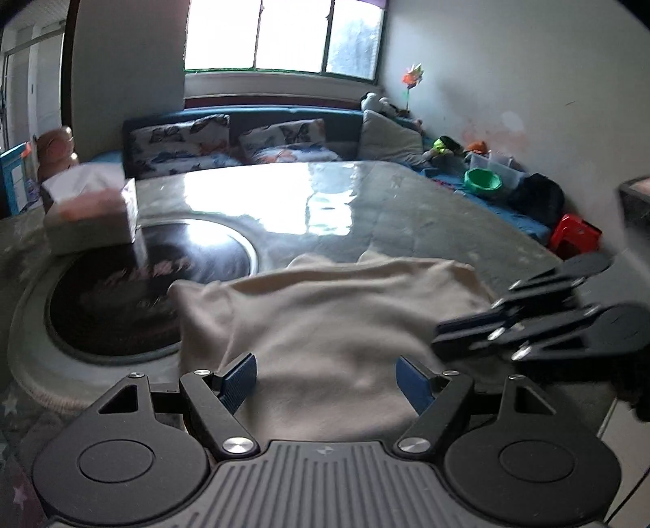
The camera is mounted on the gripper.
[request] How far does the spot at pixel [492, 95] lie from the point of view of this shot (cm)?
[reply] Depth: 173.9 cm.
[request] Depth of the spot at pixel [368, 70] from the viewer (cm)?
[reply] It's 263.8 cm away.
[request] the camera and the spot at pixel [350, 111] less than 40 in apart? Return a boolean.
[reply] false
